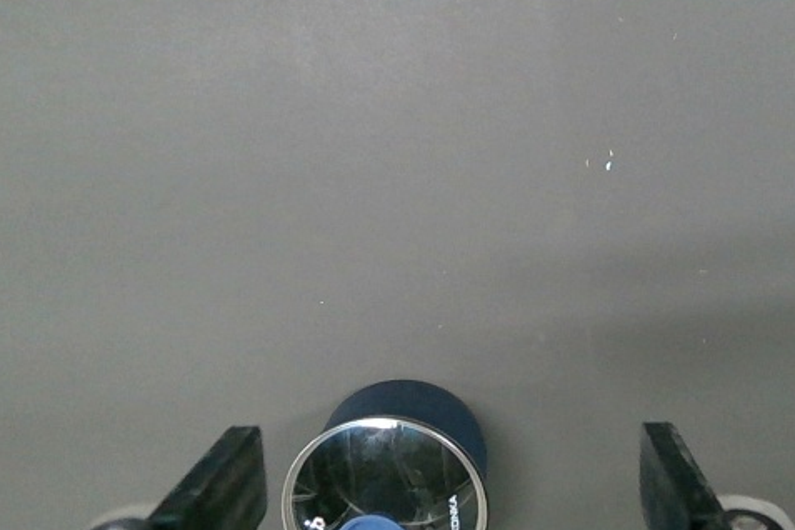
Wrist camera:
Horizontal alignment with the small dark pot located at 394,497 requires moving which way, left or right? Left.
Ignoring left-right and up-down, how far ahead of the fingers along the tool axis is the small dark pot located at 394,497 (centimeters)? 35.4 centimeters.
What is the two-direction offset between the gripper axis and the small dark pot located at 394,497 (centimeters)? Left: 7.4 centimeters and down: 19.8 centimeters.
